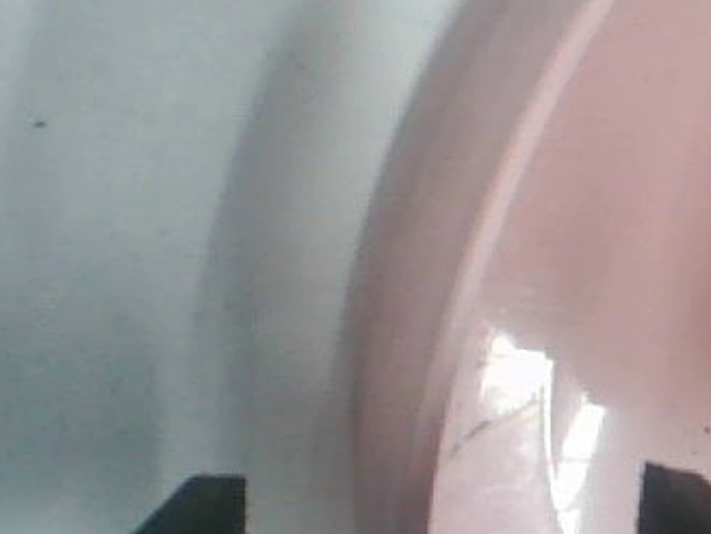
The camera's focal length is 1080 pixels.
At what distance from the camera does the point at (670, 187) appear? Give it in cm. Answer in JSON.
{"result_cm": 16.9}

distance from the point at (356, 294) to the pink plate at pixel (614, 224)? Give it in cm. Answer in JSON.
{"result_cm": 4.4}

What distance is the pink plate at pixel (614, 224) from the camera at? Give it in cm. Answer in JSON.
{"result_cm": 16.3}

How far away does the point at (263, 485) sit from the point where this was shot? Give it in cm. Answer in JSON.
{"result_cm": 14.6}

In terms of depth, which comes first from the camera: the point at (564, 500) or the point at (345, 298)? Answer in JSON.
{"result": "point at (345, 298)"}

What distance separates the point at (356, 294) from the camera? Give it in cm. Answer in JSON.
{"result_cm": 14.7}

